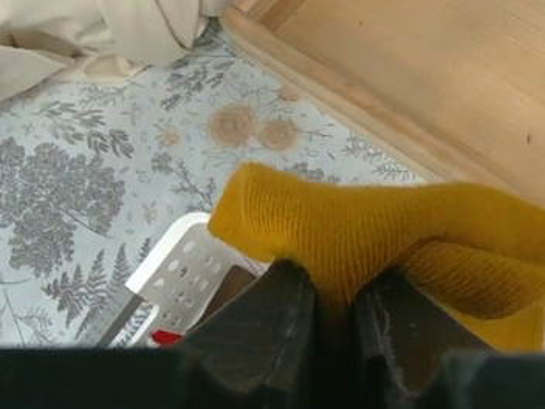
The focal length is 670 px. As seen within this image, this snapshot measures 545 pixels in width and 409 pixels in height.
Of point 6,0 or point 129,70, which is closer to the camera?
point 6,0

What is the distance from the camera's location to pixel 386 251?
0.107 metres

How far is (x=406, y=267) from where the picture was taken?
0.114m

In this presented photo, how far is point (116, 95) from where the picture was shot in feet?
1.912

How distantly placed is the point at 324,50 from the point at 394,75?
0.208ft

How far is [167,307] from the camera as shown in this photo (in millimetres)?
455

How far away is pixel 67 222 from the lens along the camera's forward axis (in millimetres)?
551

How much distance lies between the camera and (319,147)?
20.35 inches

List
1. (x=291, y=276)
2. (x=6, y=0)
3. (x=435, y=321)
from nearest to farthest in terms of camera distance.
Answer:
1. (x=435, y=321)
2. (x=291, y=276)
3. (x=6, y=0)

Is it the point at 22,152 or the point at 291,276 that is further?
the point at 22,152

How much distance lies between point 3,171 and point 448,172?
0.370 meters

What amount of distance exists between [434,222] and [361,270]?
0.015 m

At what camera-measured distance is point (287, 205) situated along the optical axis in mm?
111

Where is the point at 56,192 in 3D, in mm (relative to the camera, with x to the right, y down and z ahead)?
(-173, -11, 563)

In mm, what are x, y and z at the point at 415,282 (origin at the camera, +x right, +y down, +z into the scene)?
(25, 13, 116)

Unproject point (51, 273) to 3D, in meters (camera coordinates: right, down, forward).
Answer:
(-0.167, 0.052, 0.537)

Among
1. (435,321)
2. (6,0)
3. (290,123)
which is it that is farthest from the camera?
(290,123)

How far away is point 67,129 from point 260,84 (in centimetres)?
17.0

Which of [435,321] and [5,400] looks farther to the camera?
[435,321]

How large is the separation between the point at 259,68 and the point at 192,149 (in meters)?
0.086

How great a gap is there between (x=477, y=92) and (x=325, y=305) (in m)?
0.429

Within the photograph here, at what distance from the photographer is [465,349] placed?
0.257 feet

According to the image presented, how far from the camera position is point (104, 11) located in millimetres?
487
